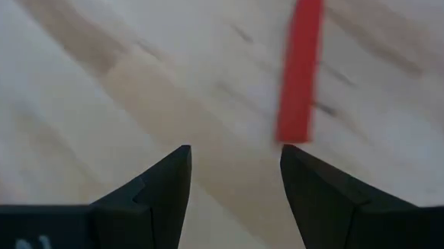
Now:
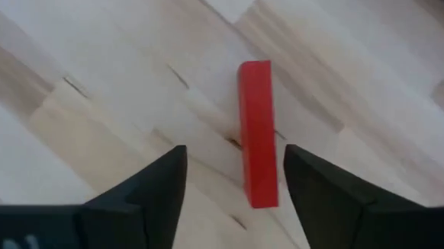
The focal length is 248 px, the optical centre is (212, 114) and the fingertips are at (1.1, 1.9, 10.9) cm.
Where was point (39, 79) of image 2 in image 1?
[113, 41]
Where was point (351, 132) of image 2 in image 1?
[431, 76]
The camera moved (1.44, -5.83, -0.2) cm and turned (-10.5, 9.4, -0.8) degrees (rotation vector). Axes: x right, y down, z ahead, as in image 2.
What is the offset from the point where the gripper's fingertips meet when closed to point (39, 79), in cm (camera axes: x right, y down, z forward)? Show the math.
In image 1: (113, 41)
Lens distortion: small
Without the rotation = (113, 41) rotated by (10.5, -9.4, 0.8) degrees = (53, -23)
Disparity in y = -23 − 79 = -102 px
Pixels from centre = -23 − 114 = -137 px
Depth = (focal length × move down − pixels from centre × move ahead) ÷ disparity = (248 × (-5.83) − (-137) × (-0.2)) ÷ (-102) = (-1445.84 − 27.4) ÷ (-102) = -1473.24 ÷ (-102) = 14.4 cm
Right of the camera ≈ -10.2 cm
Down from the camera ≈ -2.1 cm
From the fingertips = (right, down, depth) − fingertips = (-10.2, -2.1, 14.4) − (1.1, 1.9, 10.9) = (-11.3, -4.0, 3.5) cm
Between the fingers? no
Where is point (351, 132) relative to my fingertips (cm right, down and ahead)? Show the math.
In image 1: (431, 76)
Lens distortion: small
Without the rotation = (431, 76) rotated by (10.5, -9.4, 0.8) degrees = (375, 38)
Disparity in y = 38 − 132 = -94 px
Pixels from centre = 38 − 114 = -76 px
Depth = (focal length × move down − pixels from centre × move ahead) ÷ disparity = (248 × (-5.83) − (-76) × (-0.2)) ÷ (-94) = (-1445.84 − 15.2) ÷ (-94) = -1461.04 ÷ (-94) = 15.5 cm
Right of the camera = (x − centre x) × depth ÷ focal length = (351 − 212) × 15.5 ÷ 248 = 8.7 cm
Down from the camera = (y − centre y) × depth ÷ focal length = (132 − 114) × 15.5 ÷ 248 = 1.1 cm
From the fingertips = (right, down, depth) − fingertips = (8.7, 1.1, 15.5) − (1.1, 1.9, 10.9) = (7.6, -0.8, 4.6) cm
Between the fingers? no
